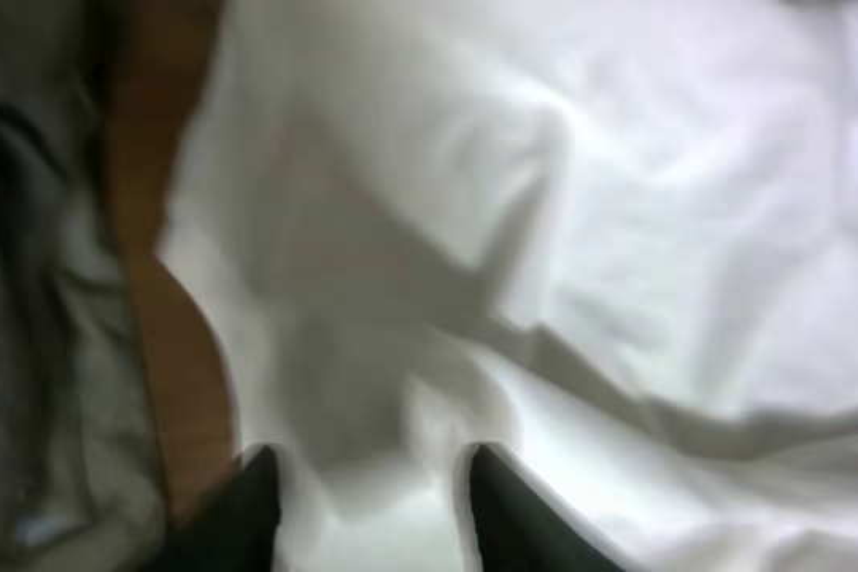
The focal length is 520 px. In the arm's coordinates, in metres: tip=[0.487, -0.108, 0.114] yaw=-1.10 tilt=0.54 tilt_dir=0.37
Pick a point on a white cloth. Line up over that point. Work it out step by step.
White cloth: pixel (521, 239)
Where the gripper would land: (355, 389)
Offset right in the picture ≈ 0.071 m
Offset up in the picture ≈ 0.064 m
Picture right, in the arm's axes = (cos(yaw), sin(yaw)) = (cos(-1.10), sin(-1.10)) = (0.454, -0.891)
Picture up, in the arm's axes = (-sin(yaw), cos(yaw)) = (0.891, 0.454)
Move = offset right × picture right + offset up × picture up = 0.071 × (0.454, -0.891) + 0.064 × (0.891, 0.454) = (0.089, -0.034) m
Target = tip + move = (0.487, -0.108) + (0.089, -0.034) = (0.576, -0.142) m
Distance to move = √(0.089² + (-0.034)²) = 0.095 m
Lined up already (within 0.02 m)? 0.095 ≥ 0.02, so no
